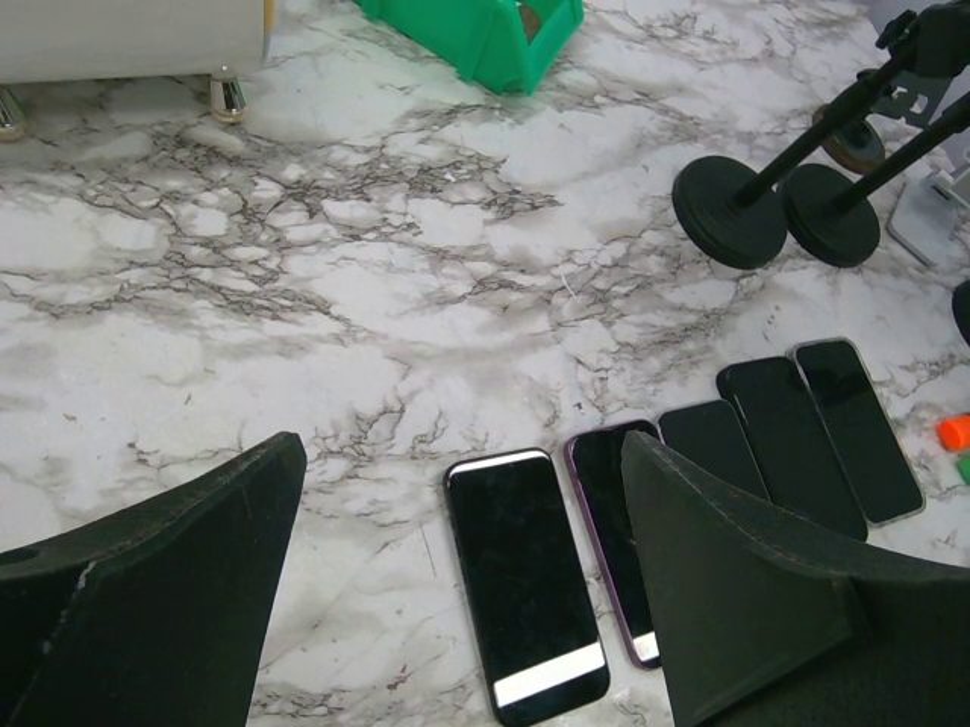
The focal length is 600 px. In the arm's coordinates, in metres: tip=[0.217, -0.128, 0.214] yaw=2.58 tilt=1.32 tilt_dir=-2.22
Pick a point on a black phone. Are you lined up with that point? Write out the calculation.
Black phone: pixel (834, 370)
Going straight down, the gripper lands at: (360, 554)
Error right in the image ≈ 0.367 m
Error up in the image ≈ 0.156 m
Image right, in the arm's axes = (cos(yaw), sin(yaw)) = (cos(2.58), sin(2.58)) = (-0.846, 0.533)
Image up, in the arm's axes = (-sin(yaw), cos(yaw)) = (-0.533, -0.846)
Move = error right · image right + error up · image up = 0.367 · (-0.846, 0.533) + 0.156 · (-0.533, -0.846) = (-0.394, 0.064) m
New position = tip + move = (0.217, -0.128) + (-0.394, 0.064) = (-0.177, -0.064) m
Distance to move = √((-0.394)² + 0.064²) = 0.399 m
Lined up (within 0.02 m)? 0.399 ≥ 0.02, so no
